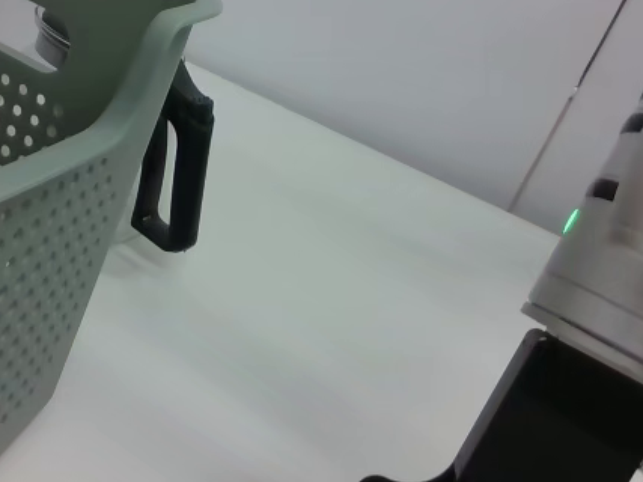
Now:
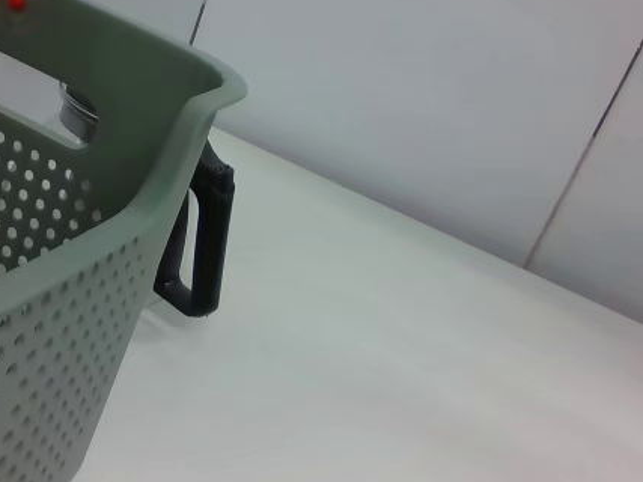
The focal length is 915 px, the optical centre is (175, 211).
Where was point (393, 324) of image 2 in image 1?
[375, 262]
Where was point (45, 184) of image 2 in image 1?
[17, 110]
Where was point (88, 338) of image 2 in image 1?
[54, 260]
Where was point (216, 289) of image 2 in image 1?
[194, 222]
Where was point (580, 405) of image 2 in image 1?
hidden
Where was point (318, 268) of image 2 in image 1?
[300, 207]
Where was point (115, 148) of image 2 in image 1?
[87, 71]
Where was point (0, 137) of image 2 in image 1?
out of view
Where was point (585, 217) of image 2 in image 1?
[571, 159]
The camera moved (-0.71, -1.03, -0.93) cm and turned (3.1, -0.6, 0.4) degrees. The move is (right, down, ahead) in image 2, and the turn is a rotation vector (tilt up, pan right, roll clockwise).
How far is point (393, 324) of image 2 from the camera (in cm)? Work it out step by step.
Match in image 1: (375, 262)
Lens distortion: small
Corrected for the turn = (375, 262) rotated by (-3.1, 0.6, -0.4) degrees = (387, 311)
Disparity in y = 311 - 324 = -13 px
Pixels from centre = 311 - 211 = 100 px
Depth = (focal length × move down - pixels from centre × move ahead) / disparity = (915 × (-1.03) - 100 × (-0.93)) / (-13) = (-942.45 - (-93)) / (-13) = -849.45 / (-13) = 65.3 cm
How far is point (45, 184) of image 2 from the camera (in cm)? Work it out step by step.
Match in image 1: (17, 110)
Lens distortion: small
Corrected for the turn = (17, 110) rotated by (-3.1, 0.6, -0.4) degrees = (27, 161)
Disparity in y = 161 - 184 = -23 px
Pixels from centre = 161 - 211 = -50 px
Depth = (focal length × move down - pixels from centre × move ahead) / disparity = (915 × (-1.03) - (-50) × (-0.93)) / (-23) = (-942.45 - 46.5) / (-23) = -988.95 / (-23) = 43.0 cm
